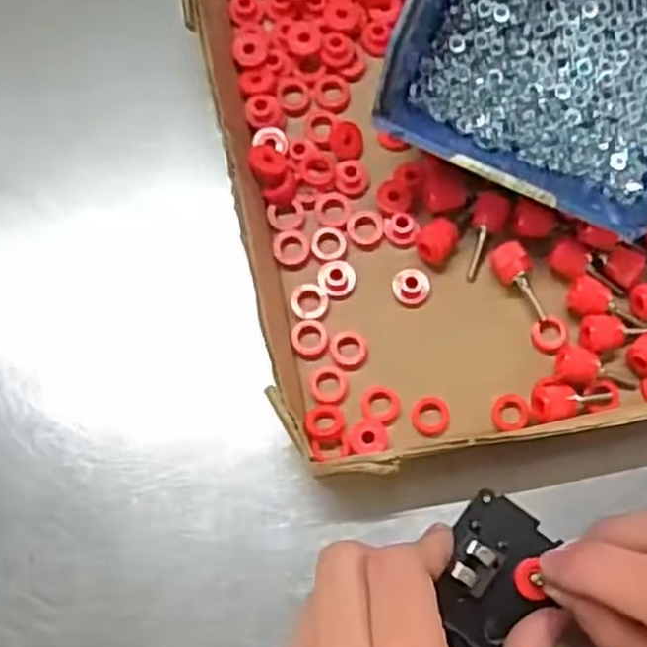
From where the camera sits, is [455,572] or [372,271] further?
[372,271]

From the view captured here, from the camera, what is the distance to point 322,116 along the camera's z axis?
35.8cm

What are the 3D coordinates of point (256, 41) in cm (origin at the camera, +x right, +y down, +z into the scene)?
(-2.6, -11.7, 36.2)

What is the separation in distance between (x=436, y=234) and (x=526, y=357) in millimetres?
64

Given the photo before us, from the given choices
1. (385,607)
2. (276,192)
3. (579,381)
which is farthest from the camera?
(276,192)

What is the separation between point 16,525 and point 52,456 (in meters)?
0.03

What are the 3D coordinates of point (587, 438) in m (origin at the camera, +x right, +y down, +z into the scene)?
(0.115, 0.050, 0.322)

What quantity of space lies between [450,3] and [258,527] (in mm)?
234

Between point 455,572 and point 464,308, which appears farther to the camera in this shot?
point 464,308

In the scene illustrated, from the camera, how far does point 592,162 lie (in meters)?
0.33

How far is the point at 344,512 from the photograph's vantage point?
1.035 ft

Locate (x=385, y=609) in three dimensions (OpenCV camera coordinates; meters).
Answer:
(0.019, 0.090, 0.231)

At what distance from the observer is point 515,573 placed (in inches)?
10.82

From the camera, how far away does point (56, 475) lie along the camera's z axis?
0.32 meters

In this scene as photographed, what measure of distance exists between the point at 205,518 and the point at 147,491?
2.6cm

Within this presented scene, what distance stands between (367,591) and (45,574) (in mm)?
141

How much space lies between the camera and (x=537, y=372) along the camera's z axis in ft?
1.05

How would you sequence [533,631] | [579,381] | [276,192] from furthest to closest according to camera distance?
[276,192] > [579,381] > [533,631]

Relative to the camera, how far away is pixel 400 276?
0.33 metres

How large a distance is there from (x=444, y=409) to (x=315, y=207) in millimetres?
103

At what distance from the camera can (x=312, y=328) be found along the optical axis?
12.88 inches

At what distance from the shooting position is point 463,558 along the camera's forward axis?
27.3 cm

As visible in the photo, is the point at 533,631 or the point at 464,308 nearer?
the point at 533,631
